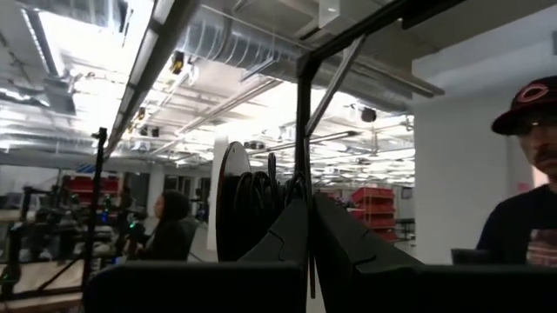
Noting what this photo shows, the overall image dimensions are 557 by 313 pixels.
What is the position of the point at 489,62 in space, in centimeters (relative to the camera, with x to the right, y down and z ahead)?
(230.0, -106.4, 306.6)

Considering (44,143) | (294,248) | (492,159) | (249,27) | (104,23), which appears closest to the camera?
(294,248)

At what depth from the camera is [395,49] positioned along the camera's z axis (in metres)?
3.50

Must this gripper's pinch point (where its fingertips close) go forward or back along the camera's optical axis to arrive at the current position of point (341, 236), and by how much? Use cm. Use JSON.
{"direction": "back", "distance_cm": 3.9}

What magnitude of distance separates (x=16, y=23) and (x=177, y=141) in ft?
9.14

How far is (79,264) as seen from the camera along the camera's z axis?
218.1 cm

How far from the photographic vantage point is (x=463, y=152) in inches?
128.76

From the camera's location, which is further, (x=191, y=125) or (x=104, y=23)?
(x=191, y=125)

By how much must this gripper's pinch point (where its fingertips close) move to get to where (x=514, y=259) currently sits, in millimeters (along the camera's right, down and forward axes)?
(537, 216, 541)

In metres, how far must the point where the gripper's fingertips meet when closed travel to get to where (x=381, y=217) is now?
5.25

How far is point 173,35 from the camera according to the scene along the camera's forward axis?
1724 mm

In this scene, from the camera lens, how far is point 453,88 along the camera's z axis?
3.37m

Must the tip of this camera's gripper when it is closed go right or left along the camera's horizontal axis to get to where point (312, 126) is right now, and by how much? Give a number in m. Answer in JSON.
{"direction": "right", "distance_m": 0.081}

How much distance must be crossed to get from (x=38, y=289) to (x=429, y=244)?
3.80m

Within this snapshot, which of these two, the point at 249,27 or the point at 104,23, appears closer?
the point at 104,23

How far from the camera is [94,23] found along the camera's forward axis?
7.180 feet

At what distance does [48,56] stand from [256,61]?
96.11 inches

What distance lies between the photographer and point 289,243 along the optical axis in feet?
0.22

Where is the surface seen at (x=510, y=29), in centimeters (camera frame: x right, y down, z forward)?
(240.0, -134.5, 291.0)

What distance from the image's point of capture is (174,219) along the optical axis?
7.743 ft

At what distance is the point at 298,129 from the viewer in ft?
2.68

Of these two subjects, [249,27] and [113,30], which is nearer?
[113,30]

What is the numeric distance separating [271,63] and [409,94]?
6.763ft

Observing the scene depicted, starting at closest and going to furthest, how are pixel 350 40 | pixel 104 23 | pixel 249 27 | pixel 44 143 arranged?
1. pixel 350 40
2. pixel 104 23
3. pixel 249 27
4. pixel 44 143

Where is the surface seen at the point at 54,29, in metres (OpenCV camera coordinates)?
(-2.291, -1.308, 2.830)

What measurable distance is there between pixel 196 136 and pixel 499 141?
15.543ft

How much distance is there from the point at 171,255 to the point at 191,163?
3575mm
